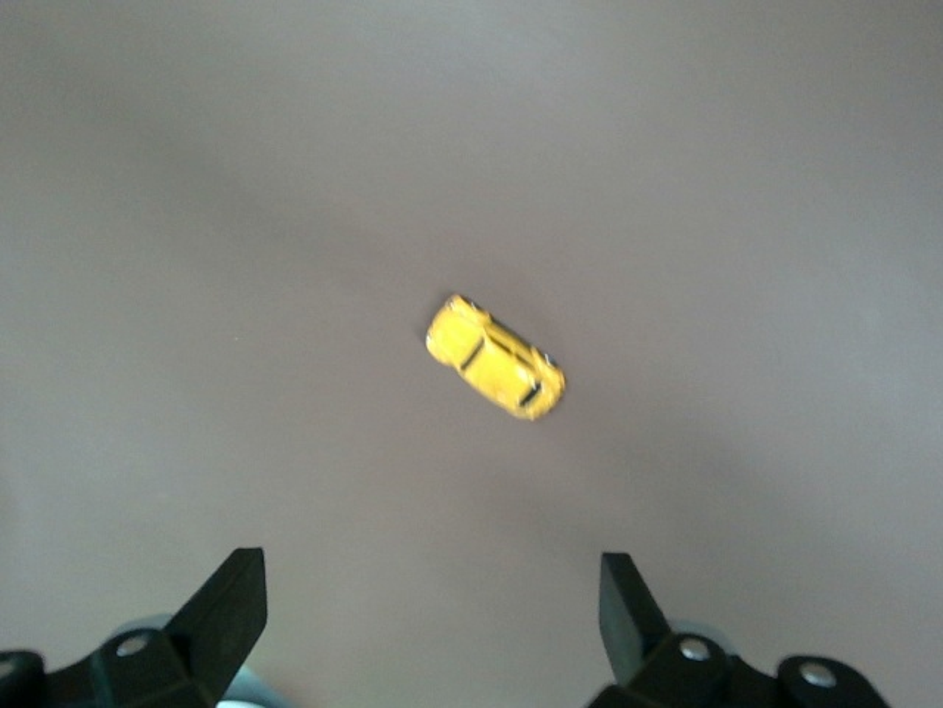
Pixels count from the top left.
### how far forward must the claw go to be level with the small bright yellow beetle car at [466, 339]
244 mm in the pointing direction.

### Need to align with the small bright yellow beetle car at [466, 339]: what's my horizontal and vertical correction?
7 mm to the right and 43 mm up.

